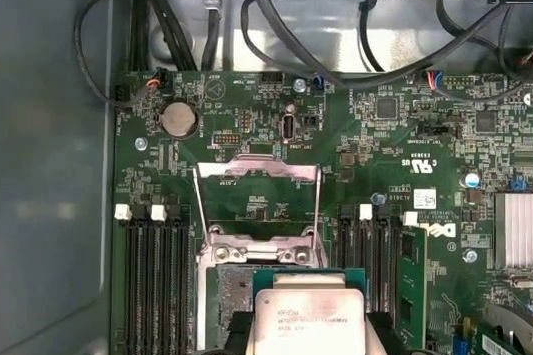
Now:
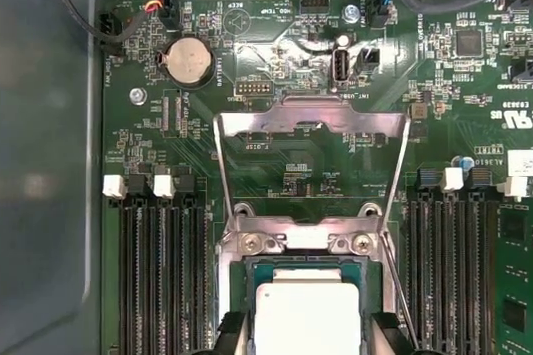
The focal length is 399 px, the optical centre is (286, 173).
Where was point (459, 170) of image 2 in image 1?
[369, 205]
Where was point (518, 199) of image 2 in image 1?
[410, 227]
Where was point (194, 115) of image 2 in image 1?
[182, 158]
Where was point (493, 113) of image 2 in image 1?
[403, 161]
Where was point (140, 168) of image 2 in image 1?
[141, 197]
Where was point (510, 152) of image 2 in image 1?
[415, 190]
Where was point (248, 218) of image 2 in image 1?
[219, 236]
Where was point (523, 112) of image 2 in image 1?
[426, 161]
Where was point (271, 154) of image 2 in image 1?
[238, 189]
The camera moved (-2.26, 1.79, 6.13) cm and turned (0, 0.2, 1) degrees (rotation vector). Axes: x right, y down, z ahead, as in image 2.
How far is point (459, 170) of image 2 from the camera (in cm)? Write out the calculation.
Match in image 1: (369, 205)
Lens distortion: small
Corrected for the turn = (369, 205) rotated by (0, -0.2, -1) degrees = (368, 204)
Shift in x = 368 - 459 = -91 px
Pixels from centre = 368 - 286 = 82 px
Depth = (focal length * move right - pixels from centre * move ahead) / shift = (399 * (-2.26) - 82 * 6.13) / (-91) = (-901.74 - 502.66) / (-91) = -1404.4 / (-91) = 15.4 cm
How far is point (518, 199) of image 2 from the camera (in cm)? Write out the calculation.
Match in image 1: (410, 227)
Lens distortion: small
Corrected for the turn = (410, 227) rotated by (0, -0.2, -1) degrees = (409, 225)
Shift in x = 409 - 518 = -109 px
Pixels from centre = 409 - 286 = 123 px
Depth = (focal length * move right - pixels from centre * move ahead) / shift = (399 * (-2.26) - 123 * 6.13) / (-109) = (-901.74 - 753.99) / (-109) = -1655.73 / (-109) = 15.2 cm
